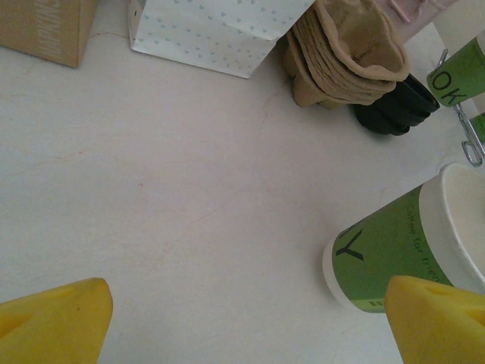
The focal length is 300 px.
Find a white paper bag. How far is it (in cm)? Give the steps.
Pixel: (223, 36)
Endpoints: (129, 39), (277, 39)
Size in pixels = 277 - 129 = 148 px
Actual size ≈ 12.0 cm
Distance from the camera = focal length * actual size / size in pixels = 300 * 12.0 / 148 = 24.3 cm
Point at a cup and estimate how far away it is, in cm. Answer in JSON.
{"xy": [427, 235], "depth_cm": 16.1}
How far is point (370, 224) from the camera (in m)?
0.209
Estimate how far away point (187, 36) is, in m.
0.235
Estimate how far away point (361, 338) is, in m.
0.249
